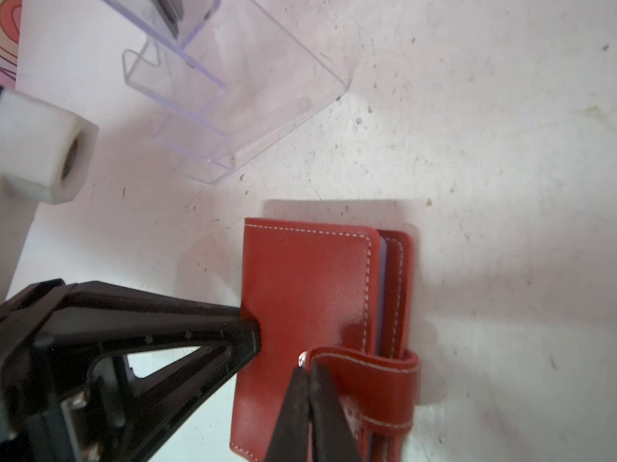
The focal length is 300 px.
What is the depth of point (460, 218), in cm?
10.3
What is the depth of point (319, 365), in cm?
9.1
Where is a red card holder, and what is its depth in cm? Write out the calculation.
Pixel: (309, 291)
Edges: (262, 344), (414, 354)
Apparent size = √((414 − 262)² + (354 − 344)²) = 152 px
Actual size ≈ 6.5 cm
Depth = focal length × actual size / apparent size = 300 × 6.5 / 152 = 12.8 cm
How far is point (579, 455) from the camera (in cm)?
8.3
